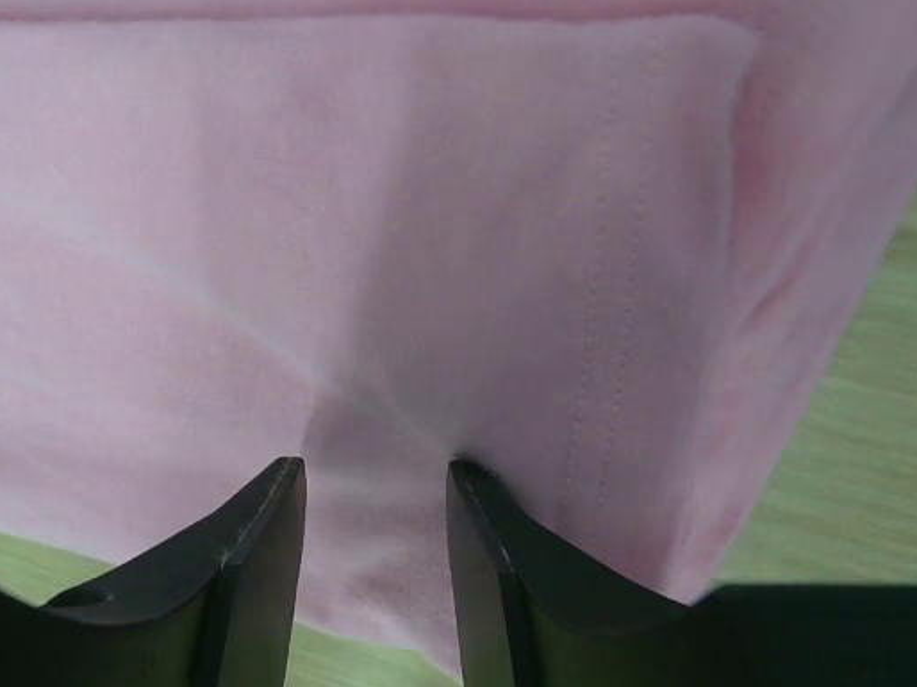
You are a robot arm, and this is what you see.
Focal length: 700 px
claw tip to the pink cloth located at 161,227 distance: 7 cm
